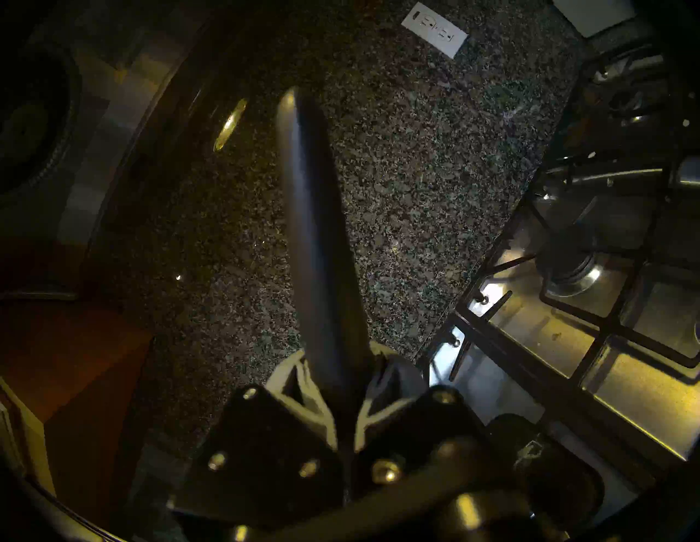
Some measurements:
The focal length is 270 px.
(1) How far back from the lens is pixel (131, 61)?
a) 0.121 m
b) 0.187 m
c) 0.448 m
d) 0.290 m
Solution: d) 0.290 m
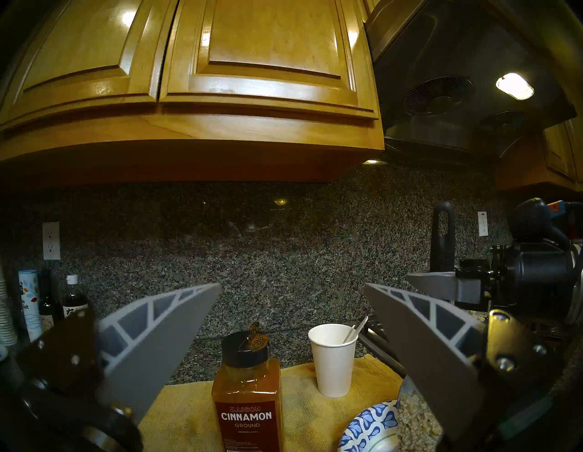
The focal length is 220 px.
(2) How far back from the lens is the small white spoon at (362, 324)?
a) 0.568 m
b) 0.370 m
c) 0.872 m
d) 0.241 m
Solution: b) 0.370 m
